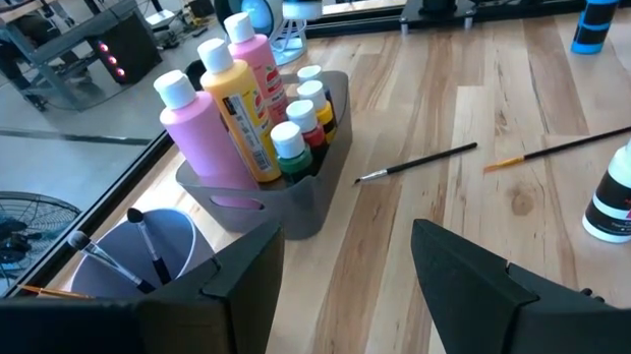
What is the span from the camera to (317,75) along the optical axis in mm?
349

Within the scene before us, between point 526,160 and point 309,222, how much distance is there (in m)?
0.230

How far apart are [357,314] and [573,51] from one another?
0.464 metres

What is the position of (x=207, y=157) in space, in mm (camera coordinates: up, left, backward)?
(18, 98, -299)

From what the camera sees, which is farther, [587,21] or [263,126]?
[587,21]

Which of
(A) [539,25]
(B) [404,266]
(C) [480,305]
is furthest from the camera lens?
(A) [539,25]

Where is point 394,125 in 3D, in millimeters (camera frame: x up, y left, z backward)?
(66, -101, -425)

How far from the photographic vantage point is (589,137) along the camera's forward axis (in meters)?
0.329

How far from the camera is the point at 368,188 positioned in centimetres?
35.8

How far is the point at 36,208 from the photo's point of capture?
50.99 inches

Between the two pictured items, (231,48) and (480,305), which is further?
(231,48)

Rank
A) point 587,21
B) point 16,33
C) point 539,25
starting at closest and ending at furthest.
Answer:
point 587,21, point 539,25, point 16,33

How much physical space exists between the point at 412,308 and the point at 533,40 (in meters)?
0.464

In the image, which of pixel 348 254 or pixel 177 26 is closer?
pixel 348 254

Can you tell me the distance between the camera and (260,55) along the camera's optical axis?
35.6 centimetres

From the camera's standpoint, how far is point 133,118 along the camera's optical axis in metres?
2.715

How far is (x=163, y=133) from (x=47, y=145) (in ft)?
9.719

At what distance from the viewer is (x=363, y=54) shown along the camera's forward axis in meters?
0.589

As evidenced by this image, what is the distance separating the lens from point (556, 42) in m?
0.472

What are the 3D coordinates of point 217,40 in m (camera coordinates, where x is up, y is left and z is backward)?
(0.129, 0.093, -0.312)

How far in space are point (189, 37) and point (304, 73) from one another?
4099mm

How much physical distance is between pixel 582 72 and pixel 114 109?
3.349 metres

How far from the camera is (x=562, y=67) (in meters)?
0.426
